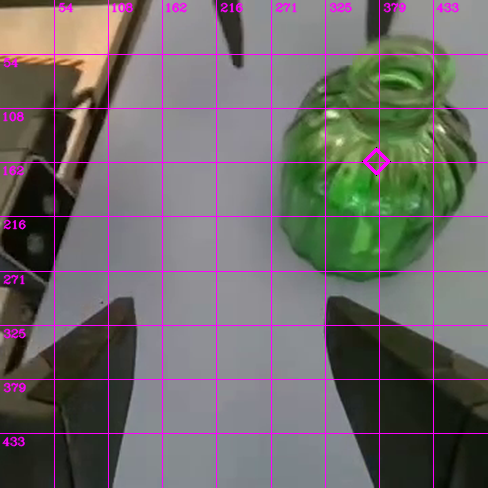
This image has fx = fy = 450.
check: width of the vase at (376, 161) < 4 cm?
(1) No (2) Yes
(1)
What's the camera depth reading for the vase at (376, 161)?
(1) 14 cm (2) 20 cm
(1)
